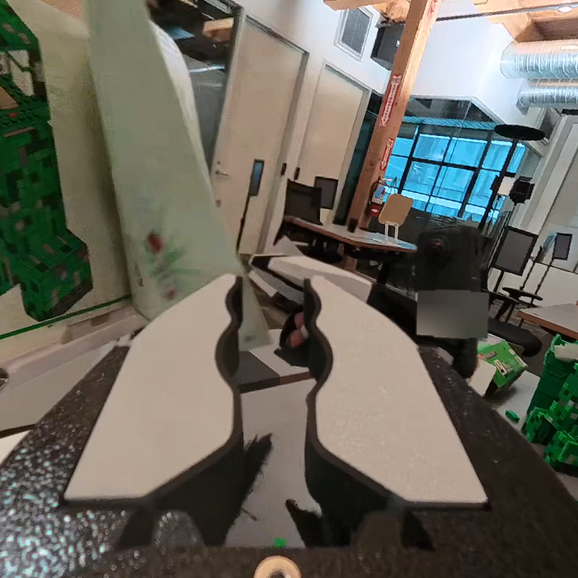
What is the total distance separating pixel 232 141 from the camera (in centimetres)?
441.7

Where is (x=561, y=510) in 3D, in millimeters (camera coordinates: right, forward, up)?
(42, 62, -35)

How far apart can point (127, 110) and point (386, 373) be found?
0.669 feet

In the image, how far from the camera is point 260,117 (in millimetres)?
4548

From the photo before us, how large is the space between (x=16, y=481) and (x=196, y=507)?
3.0 centimetres

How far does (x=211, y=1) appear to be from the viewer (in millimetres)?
3774

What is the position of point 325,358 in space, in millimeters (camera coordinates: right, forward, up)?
(9, 94, -17)

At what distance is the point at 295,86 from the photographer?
470.1 cm

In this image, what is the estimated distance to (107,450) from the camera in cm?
6.7

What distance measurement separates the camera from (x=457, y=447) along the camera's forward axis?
7.1 centimetres

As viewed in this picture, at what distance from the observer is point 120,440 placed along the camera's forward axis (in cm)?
6.9

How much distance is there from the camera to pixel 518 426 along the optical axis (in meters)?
0.677

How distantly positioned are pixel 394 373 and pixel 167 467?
0.051 m

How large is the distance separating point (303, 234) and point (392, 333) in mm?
3306

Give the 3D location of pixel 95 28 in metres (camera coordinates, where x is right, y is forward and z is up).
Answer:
(-0.097, 0.200, 0.129)

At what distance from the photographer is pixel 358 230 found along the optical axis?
351.9 cm
